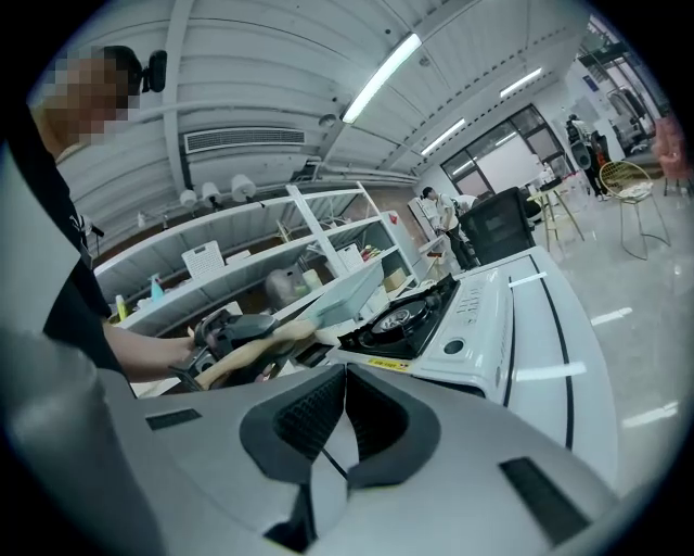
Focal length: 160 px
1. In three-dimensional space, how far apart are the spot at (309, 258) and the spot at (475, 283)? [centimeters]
approx 183.6 cm
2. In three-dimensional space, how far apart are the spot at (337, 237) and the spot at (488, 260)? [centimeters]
approx 141.0 cm
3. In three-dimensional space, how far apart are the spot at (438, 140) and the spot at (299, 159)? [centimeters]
approx 319.3 cm
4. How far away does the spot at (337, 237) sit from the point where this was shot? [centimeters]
Around 172.8 cm.
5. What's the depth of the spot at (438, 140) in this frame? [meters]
2.672 m, roughly.
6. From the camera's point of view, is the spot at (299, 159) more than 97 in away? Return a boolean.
false
